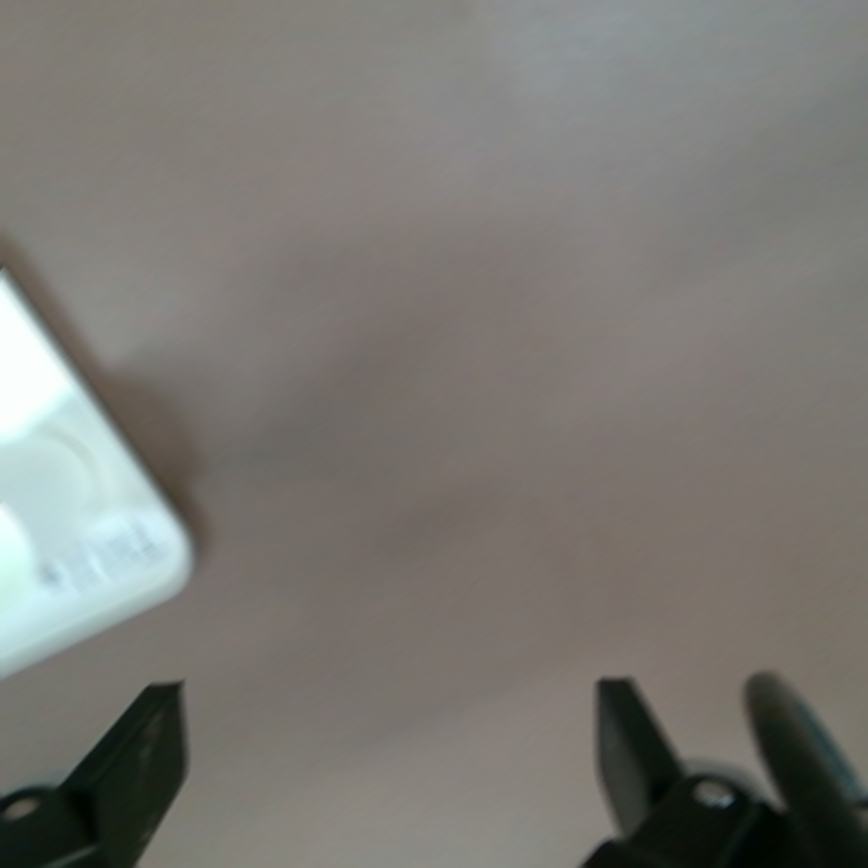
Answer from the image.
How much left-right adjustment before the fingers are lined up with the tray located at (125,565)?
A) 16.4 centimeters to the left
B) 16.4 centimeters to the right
A
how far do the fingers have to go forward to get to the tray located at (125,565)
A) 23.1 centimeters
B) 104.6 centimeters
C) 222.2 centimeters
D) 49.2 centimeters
A
